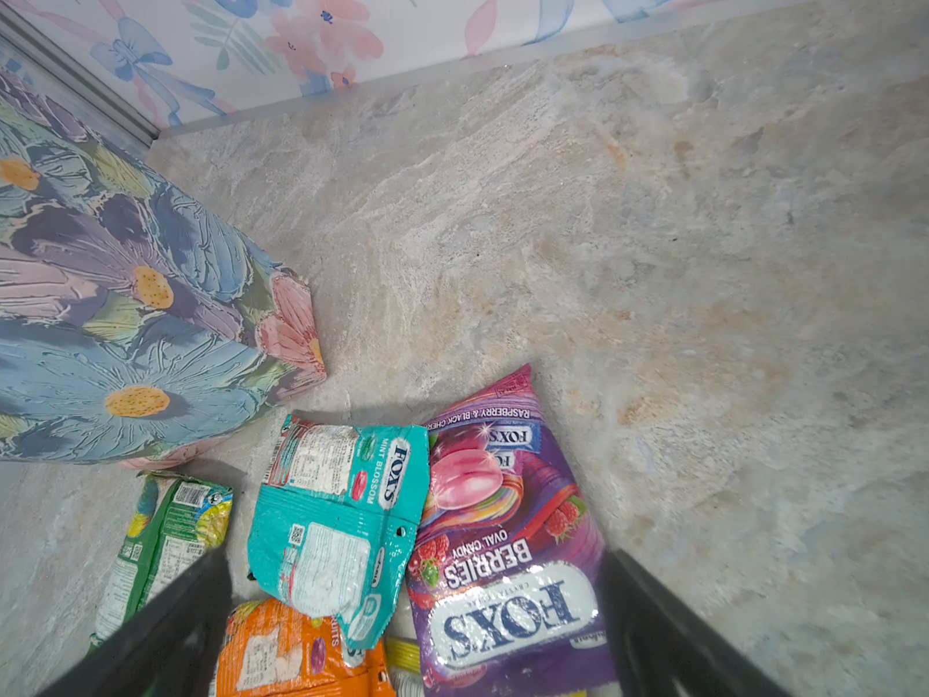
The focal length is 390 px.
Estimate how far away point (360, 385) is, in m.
0.338
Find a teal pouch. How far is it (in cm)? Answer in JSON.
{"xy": [346, 482], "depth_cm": 27.0}
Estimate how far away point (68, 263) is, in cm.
18.5
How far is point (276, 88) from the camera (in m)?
0.522
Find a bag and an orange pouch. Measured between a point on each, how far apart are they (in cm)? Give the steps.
Bag: pixel (509, 550), depth ≈ 22.5 cm
Orange pouch: pixel (284, 654), depth ≈ 26.8 cm
Offset in the image plane ≈ 16.8 cm
Depth offset = 26.8 - 22.5 = 4.3 cm
Total distance = sqrt(offset in the image plane^2 + depth offset^2) = sqrt(16.8^2 + 4.3^2) = 17.3 cm
